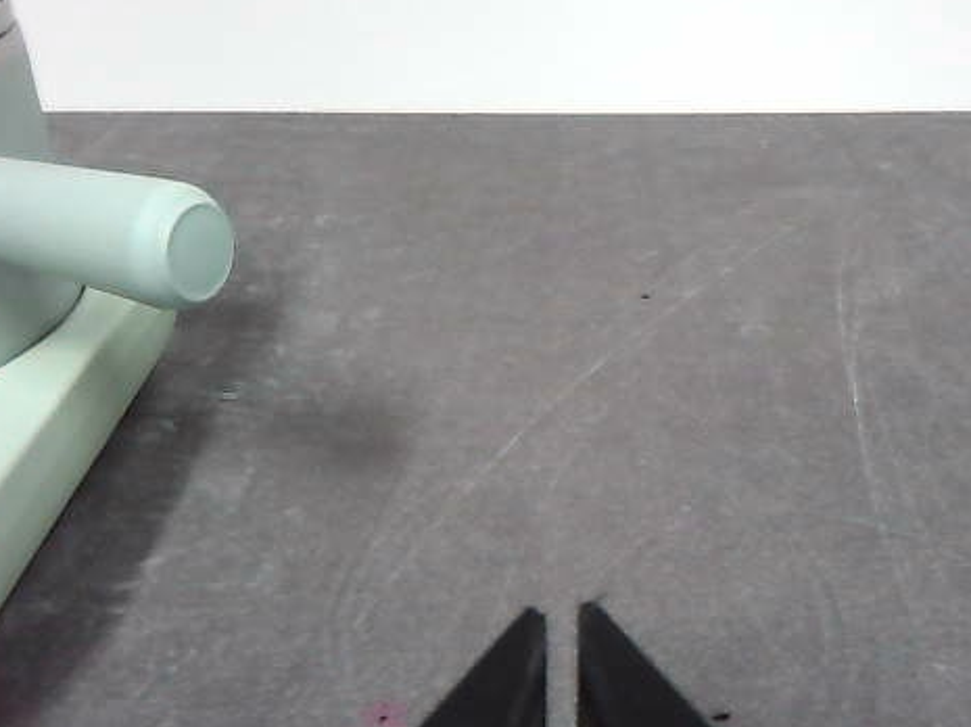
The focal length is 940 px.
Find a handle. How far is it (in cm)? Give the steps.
Position in the image: (145, 239)
Edges: (59, 276), (81, 170)
Size in the image = √((81 - 59)² + (276 - 170)²) = 108 px
Physical size ≈ 2.8 cm
Depth = focal length · physical size / size in the image = 940 · 2.8 / 108 = 24.4 cm
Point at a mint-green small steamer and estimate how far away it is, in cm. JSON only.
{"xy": [9, 289], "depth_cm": 28.0}
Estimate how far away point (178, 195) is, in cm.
22.9
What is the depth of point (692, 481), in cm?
33.4
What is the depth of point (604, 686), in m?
0.10
